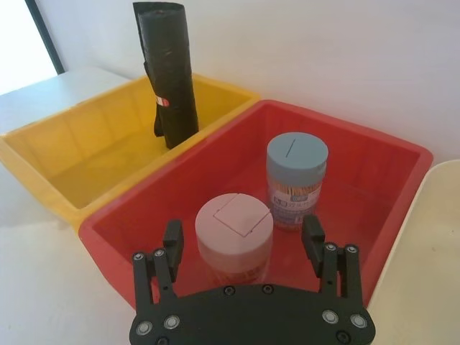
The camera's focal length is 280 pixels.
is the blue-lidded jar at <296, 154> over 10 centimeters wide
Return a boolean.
False
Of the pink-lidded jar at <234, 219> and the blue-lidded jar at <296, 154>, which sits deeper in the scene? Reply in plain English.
The blue-lidded jar, by depth.
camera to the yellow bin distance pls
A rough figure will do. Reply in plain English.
I'd say 37 centimeters.
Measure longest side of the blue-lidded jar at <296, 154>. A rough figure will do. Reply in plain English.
Around 8 centimeters, longest side.
